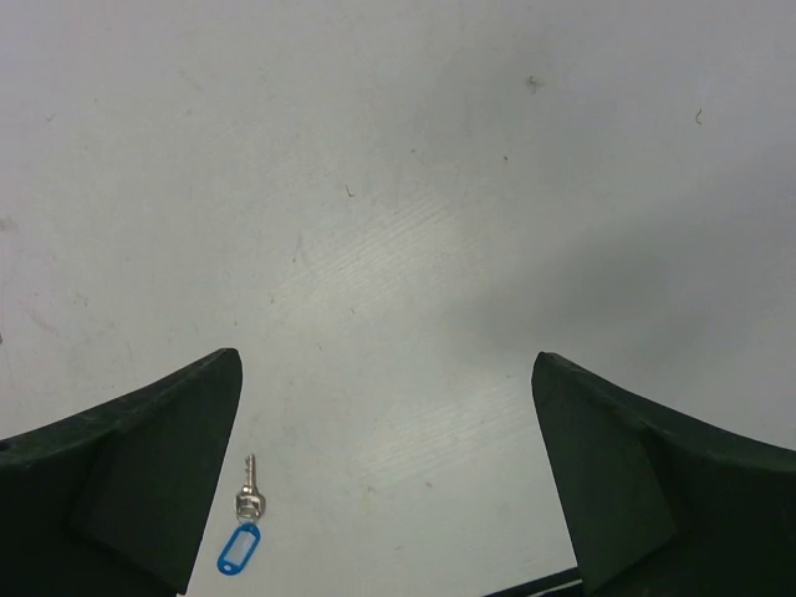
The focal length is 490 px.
Should the operator aim the camera further right or left to frame the blue tag at (244, 540) in the middle?
Left.
Relative to the blue tag at (244, 540), is a leftward gripper move in the camera view a move toward or away from it?
Toward.
